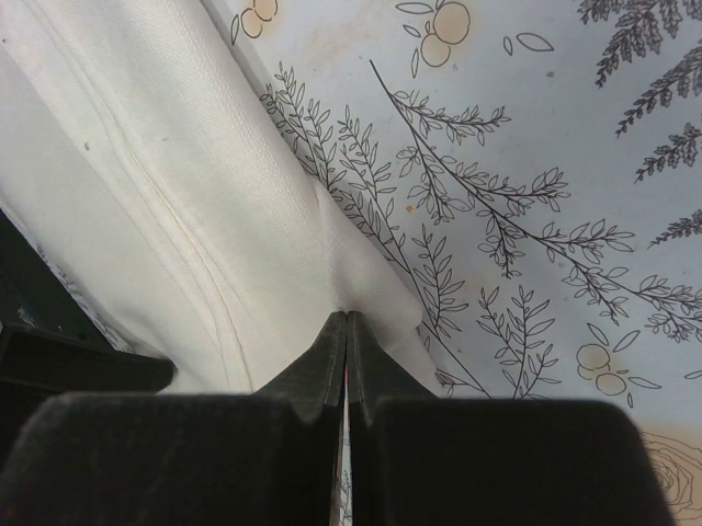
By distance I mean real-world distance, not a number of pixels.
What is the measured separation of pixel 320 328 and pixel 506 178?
0.287ft

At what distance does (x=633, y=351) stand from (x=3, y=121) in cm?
29.0

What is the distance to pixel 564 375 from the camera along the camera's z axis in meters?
0.138

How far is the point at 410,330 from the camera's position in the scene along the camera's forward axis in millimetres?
151

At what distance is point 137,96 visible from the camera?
16.1 centimetres

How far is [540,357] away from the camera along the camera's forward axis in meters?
0.139

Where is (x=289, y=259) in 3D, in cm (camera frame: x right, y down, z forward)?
(-2.3, -0.3, 15.7)

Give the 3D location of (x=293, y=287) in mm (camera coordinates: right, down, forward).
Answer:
(-22, 7, 163)

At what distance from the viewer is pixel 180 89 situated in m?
0.148

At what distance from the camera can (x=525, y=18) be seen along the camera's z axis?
0.344 ft

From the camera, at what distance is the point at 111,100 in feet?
0.553

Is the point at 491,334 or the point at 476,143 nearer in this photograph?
the point at 476,143

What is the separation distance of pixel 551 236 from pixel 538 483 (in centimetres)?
10.6

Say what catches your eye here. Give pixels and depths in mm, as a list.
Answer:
- cloth [165, 197]: 179 mm
- napkin [287, 241]: 152 mm

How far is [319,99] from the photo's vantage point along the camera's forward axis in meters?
0.139

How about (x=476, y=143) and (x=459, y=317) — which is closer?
(x=476, y=143)
